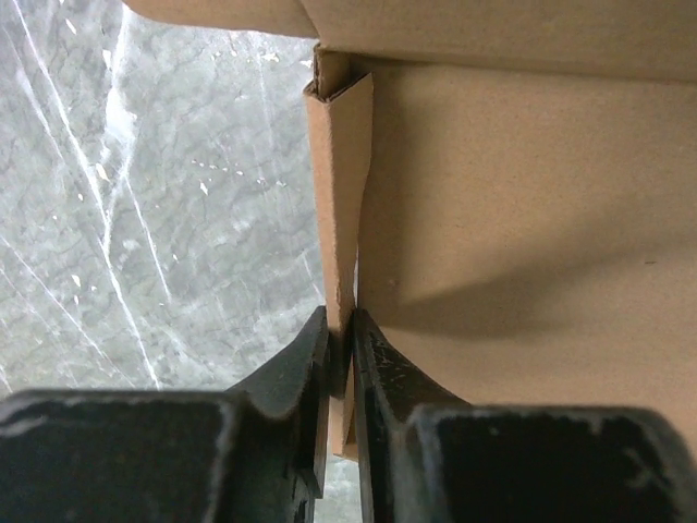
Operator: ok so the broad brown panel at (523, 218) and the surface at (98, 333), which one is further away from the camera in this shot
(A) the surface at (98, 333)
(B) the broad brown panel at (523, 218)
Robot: A
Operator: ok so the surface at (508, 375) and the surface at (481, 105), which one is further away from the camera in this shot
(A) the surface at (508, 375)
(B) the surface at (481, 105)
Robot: A
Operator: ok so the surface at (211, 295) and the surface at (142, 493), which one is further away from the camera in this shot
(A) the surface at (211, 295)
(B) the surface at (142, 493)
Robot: A
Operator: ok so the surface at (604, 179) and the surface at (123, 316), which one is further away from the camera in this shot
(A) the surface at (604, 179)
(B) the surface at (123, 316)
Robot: B
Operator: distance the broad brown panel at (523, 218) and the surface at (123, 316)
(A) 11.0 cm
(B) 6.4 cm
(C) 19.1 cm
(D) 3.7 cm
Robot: C
